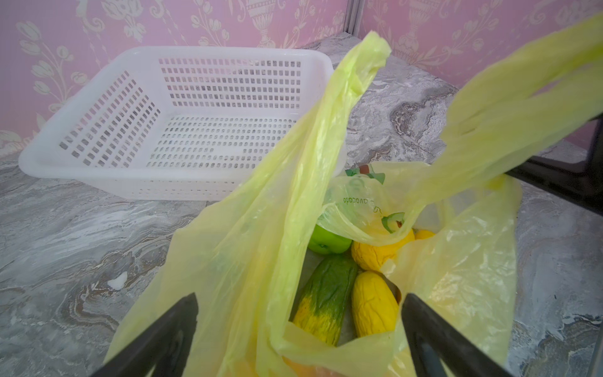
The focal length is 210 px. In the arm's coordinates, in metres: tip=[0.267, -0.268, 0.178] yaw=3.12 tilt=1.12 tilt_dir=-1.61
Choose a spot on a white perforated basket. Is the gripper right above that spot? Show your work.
White perforated basket: pixel (195, 52)
Spot straight below the gripper: (292, 337)
Error right in the image ~ -0.170 m
Error up in the image ~ 0.371 m
Image right, in the arm's axes = (cos(yaw), sin(yaw)) = (cos(3.12), sin(3.12)) = (-1.000, 0.022)
Image up, in the arm's axes = (-sin(yaw), cos(yaw)) = (-0.022, -1.000)
Move = error right * image right + error up * image up = -0.170 * (-1.000, 0.022) + 0.371 * (-0.022, -1.000) = (0.162, -0.375) m
Goal = tip + move = (0.267, -0.268) + (0.162, -0.375) = (0.429, -0.643) m
Distance to move = sqrt(0.162**2 + (-0.375)**2) = 0.408 m
Lined up (within 0.02 m)? 0.408 >= 0.02, so no
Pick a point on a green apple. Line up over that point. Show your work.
Green apple: pixel (326, 243)
Spot straight below the gripper: (292, 337)
Error right in the image ~ 0.035 m
Error up in the image ~ 0.077 m
Image right, in the arm's axes = (cos(yaw), sin(yaw)) = (cos(3.12), sin(3.12)) = (-1.000, 0.022)
Image up, in the arm's axes = (-sin(yaw), cos(yaw)) = (-0.022, -1.000)
Move = error right * image right + error up * image up = 0.035 * (-1.000, 0.022) + 0.077 * (-0.022, -1.000) = (-0.037, -0.076) m
Goal = tip + move = (0.267, -0.268) + (-0.037, -0.076) = (0.230, -0.344) m
Distance to move = sqrt((-0.037)**2 + (-0.076)**2) = 0.085 m
Lined up before moving (within 0.02 m)? 0.085 >= 0.02, so no
